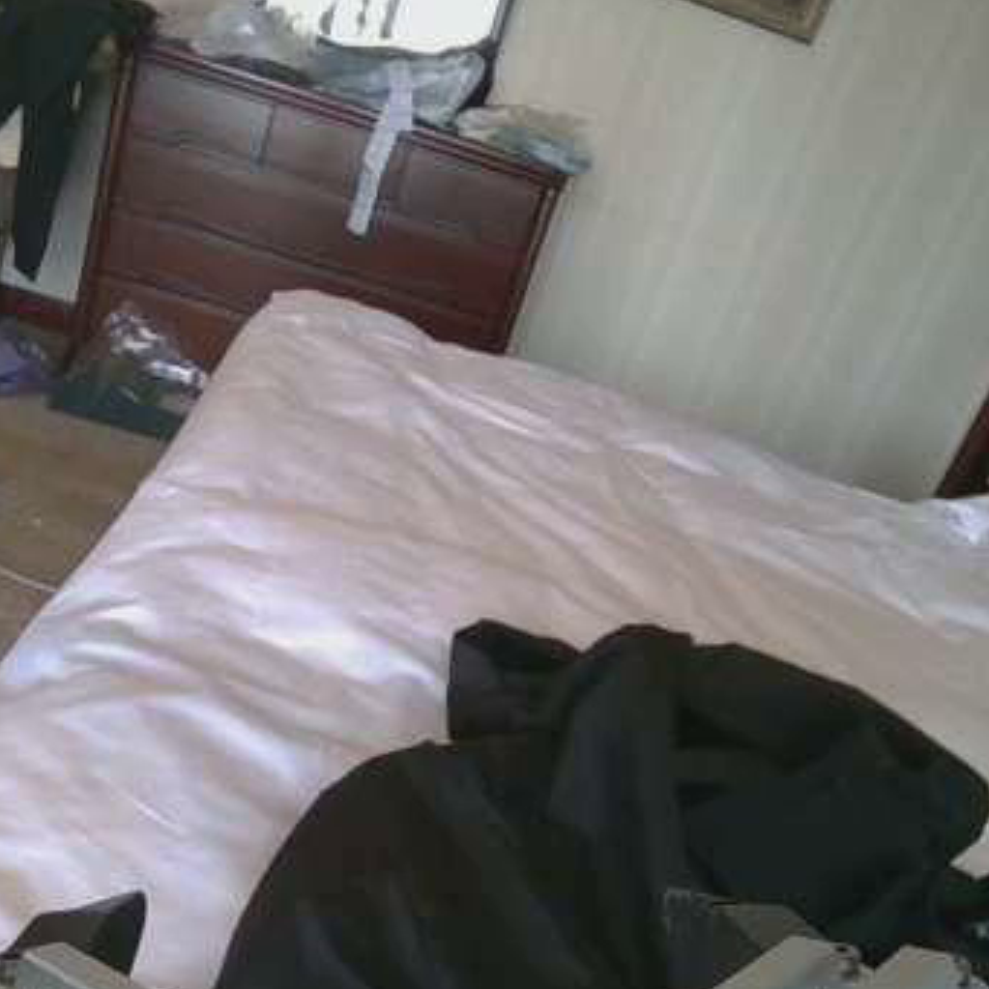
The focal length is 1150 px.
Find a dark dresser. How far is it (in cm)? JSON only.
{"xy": [230, 166], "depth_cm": 291.6}
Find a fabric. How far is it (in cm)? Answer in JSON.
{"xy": [372, 485], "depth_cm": 96.5}
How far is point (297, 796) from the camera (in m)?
0.524
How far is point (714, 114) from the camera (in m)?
3.266
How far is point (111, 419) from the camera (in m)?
2.881
